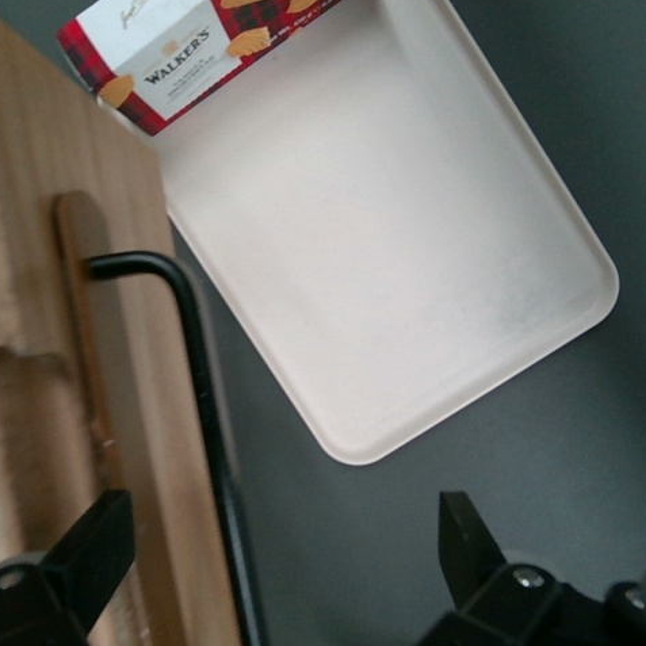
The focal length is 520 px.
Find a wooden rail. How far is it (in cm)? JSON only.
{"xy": [83, 321], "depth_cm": 15.8}
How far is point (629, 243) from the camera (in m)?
0.406
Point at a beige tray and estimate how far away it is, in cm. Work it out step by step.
Location: (415, 267)
Edges: (273, 51), (488, 391)
Span in pixels = √((488 - 273)² + (391 - 51)²) = 402 px
Real span ≈ 31.9 cm
Depth = focal length × real span / span in pixels = 520 × 31.9 / 402 = 41.3 cm
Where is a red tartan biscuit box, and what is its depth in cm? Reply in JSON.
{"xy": [172, 52], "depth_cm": 33.3}
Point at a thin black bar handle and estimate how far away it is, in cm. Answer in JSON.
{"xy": [205, 402], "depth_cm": 15.7}
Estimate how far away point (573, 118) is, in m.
0.401
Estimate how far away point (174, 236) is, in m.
0.425
